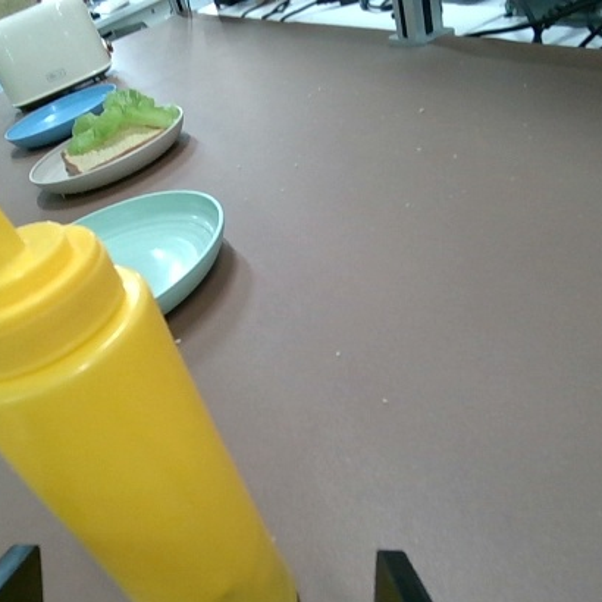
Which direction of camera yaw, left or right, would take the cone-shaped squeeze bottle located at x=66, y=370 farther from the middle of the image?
Right.
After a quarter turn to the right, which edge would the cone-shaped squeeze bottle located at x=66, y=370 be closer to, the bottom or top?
Top.
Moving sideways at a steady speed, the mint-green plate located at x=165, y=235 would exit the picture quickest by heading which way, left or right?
Left.
